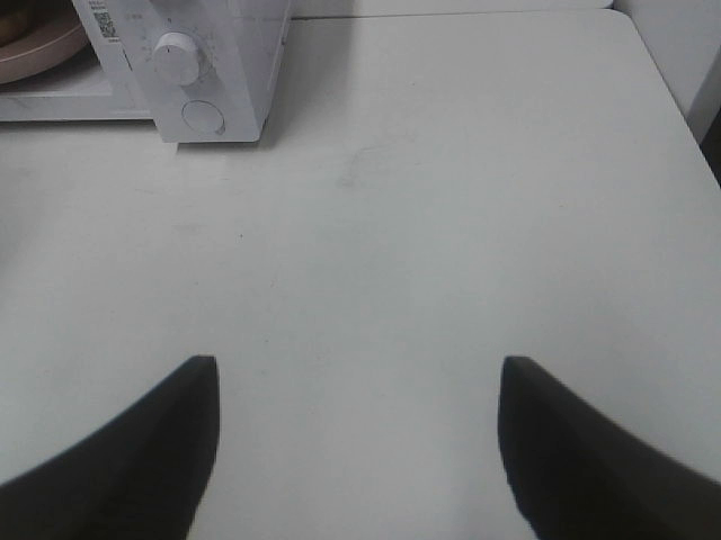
Operator question: how far should I jog the arm left/right and up/down to center on the round button @ <204, 116>? 130 mm left and 3 mm up.
How far forward must the end effector still travel before its fingertips draw level with the round button @ <204, 116>? 409 mm.
